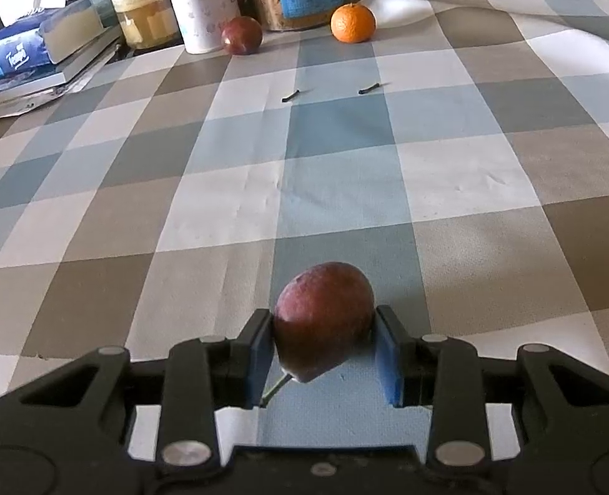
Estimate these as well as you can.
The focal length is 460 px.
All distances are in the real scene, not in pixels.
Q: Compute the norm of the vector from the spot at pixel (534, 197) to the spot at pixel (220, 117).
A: 8.6 inches
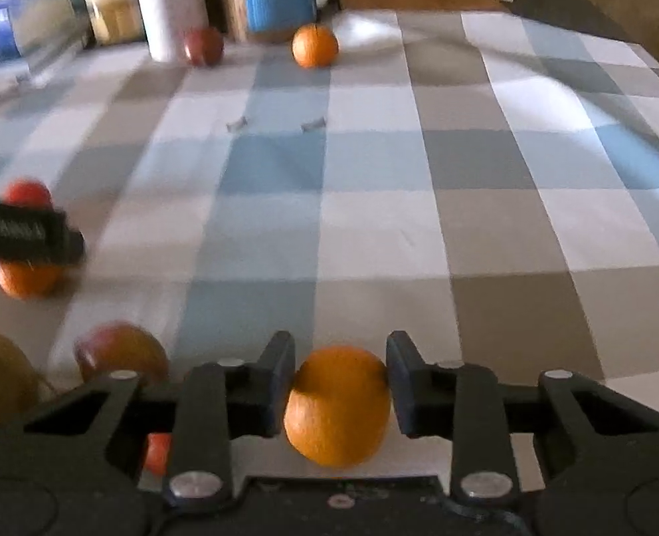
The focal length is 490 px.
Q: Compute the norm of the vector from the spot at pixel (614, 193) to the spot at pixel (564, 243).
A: 2.6 inches
